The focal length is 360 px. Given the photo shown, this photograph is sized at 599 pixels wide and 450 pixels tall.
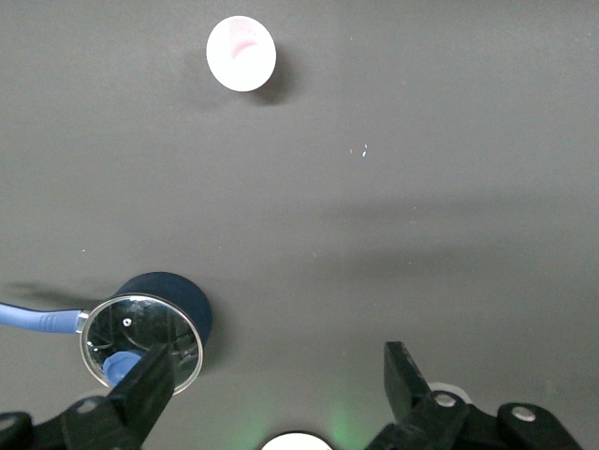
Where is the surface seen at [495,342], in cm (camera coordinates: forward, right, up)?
(60.3, 32.4, -19.0)

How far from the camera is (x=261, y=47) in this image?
469 mm

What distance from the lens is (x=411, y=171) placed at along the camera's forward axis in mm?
518

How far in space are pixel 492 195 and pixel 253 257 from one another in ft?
1.207

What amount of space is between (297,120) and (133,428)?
1.436 ft

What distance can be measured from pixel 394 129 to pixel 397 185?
78 millimetres

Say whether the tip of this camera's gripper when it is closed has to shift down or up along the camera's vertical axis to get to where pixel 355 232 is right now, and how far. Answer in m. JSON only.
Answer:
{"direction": "up", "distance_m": 0.058}

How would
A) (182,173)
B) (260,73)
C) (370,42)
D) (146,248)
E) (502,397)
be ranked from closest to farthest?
(260,73) → (370,42) → (182,173) → (146,248) → (502,397)

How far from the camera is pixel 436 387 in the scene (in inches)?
24.67

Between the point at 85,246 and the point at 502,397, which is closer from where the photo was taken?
the point at 85,246

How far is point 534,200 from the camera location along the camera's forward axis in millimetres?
531

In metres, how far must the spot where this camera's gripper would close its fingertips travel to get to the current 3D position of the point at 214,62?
0.356

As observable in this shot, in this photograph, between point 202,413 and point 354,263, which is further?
point 202,413

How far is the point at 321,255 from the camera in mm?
557

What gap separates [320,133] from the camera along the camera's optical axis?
503 millimetres

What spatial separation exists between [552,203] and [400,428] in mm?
571

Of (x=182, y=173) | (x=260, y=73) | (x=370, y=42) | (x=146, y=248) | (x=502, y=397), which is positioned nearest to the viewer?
(x=260, y=73)

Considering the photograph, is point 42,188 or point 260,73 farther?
point 42,188

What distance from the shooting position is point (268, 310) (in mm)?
586

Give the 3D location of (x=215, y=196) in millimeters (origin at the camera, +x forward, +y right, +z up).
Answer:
(529, -126, 47)

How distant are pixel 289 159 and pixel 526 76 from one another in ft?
1.102

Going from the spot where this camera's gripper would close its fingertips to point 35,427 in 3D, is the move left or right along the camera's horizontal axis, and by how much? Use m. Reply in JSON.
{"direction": "left", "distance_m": 0.067}

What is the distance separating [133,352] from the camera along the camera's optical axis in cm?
48.2

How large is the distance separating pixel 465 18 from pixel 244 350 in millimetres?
582

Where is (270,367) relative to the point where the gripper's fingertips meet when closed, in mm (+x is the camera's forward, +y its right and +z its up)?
(455, -45, -173)

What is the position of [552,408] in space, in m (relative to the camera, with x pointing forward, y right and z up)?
(0.639, 0.445, -0.318)

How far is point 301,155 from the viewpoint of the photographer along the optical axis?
51.2cm
